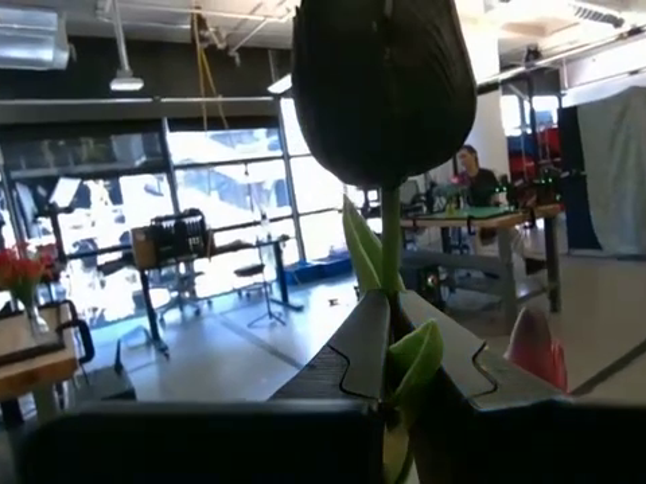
### Tell me by how much the point at (x=154, y=277) is farther from the camera than the green leaf at (x=416, y=362).
14.7 ft

### Distance, the green leaf at (x=416, y=362) to the dark maroon tulip at (x=385, y=81)?
0.2 ft

### Need depth of the point at (x=233, y=339) from the camera.
12.6 ft

### Depth reading at the dark maroon tulip at (x=385, y=81)?
0.3 ft

